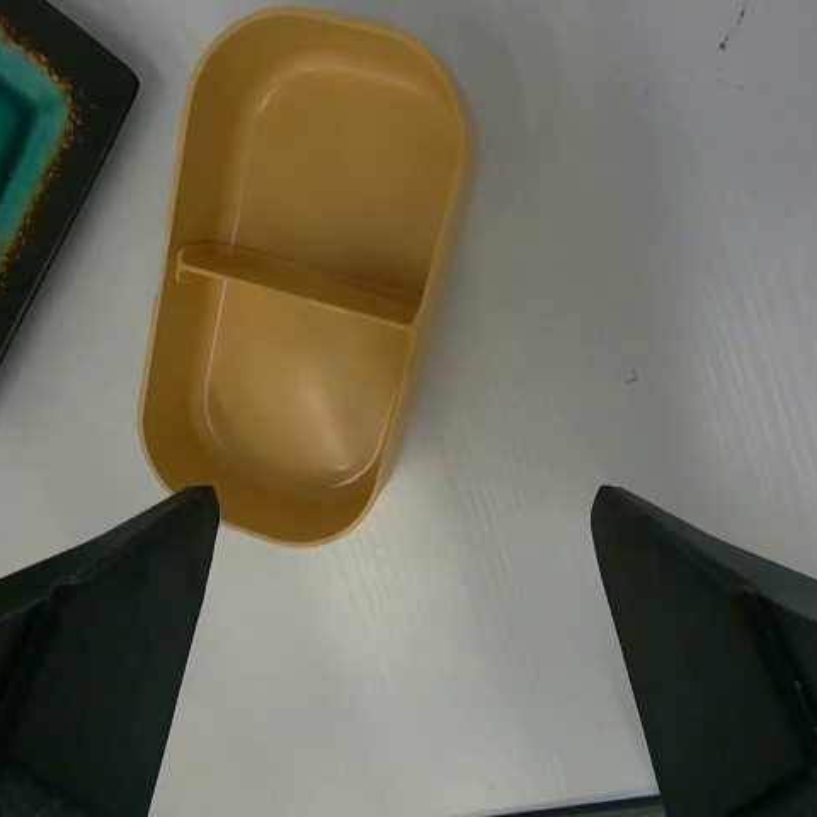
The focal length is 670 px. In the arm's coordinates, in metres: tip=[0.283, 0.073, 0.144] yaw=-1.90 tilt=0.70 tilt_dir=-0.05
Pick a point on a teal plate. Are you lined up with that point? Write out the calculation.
Teal plate: pixel (31, 97)
Going straight down, the gripper lands at: (479, 400)
Error right in the picture ≈ -0.185 m
Error up in the picture ≈ 0.125 m
Picture right, in the arm's axes = (cos(yaw), sin(yaw)) = (cos(-1.90), sin(-1.90)) = (-0.323, -0.946)
Picture up, in the arm's axes = (-sin(yaw), cos(yaw)) = (0.946, -0.323)
Move = error right × picture right + error up × picture up = -0.185 × (-0.323, -0.946) + 0.125 × (0.946, -0.323) = (0.178, 0.135) m
Goal = tip + move = (0.283, 0.073) + (0.178, 0.135) = (0.461, 0.208) m
Distance to move = √(0.178² + 0.135²) = 0.223 m
Lined up (within 0.02 m)? 0.223 ≥ 0.02, so no
